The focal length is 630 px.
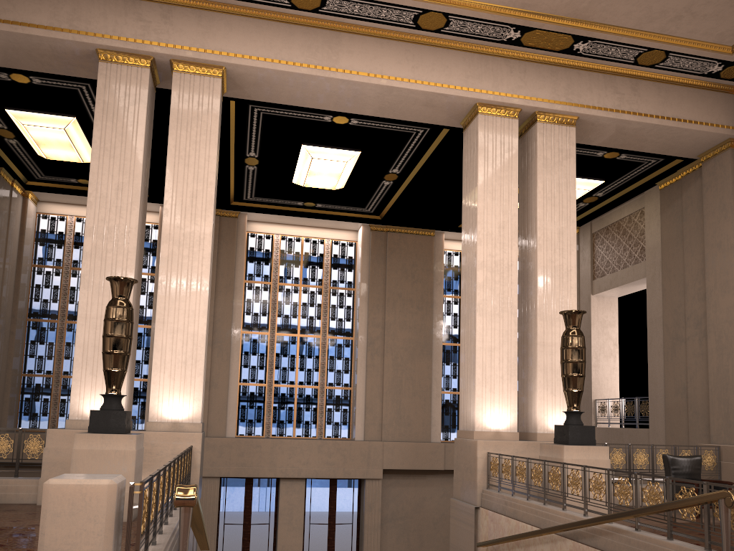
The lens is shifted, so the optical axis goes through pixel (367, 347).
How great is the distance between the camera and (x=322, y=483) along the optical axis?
1588 cm

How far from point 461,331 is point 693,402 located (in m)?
4.99

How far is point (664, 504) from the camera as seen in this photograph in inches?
197

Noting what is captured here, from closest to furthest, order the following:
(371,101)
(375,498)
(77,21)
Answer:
(77,21) < (371,101) < (375,498)

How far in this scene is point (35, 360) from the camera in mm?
15244

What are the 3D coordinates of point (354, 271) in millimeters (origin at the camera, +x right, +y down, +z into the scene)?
(-341, -2076, 17152)

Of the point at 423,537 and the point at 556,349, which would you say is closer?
the point at 556,349

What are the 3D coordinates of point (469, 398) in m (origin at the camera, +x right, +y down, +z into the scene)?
(1.61, 0.80, 9.96)

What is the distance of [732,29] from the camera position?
9664mm

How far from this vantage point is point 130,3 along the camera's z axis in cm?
906

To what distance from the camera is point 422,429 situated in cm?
1640

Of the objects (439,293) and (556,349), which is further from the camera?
(439,293)

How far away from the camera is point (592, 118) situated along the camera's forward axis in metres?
10.6

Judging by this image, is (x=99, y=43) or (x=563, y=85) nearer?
(x=99, y=43)

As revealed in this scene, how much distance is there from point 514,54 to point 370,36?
93.9 inches

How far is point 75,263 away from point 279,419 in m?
6.37

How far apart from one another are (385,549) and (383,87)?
11184 millimetres

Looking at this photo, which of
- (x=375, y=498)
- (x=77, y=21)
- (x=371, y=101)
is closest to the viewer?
(x=77, y=21)

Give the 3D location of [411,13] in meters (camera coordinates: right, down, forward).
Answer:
(0.67, -4.98, 9.40)

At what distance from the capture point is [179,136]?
361 inches

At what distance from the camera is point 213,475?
585 inches

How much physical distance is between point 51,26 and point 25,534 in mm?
6911

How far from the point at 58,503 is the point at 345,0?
27.2ft
